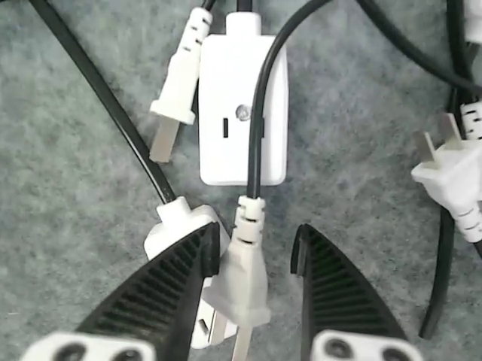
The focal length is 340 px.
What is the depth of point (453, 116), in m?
0.134
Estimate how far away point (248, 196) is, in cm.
11.0
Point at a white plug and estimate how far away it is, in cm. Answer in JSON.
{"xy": [236, 293], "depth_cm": 11.0}
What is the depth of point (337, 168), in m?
0.138
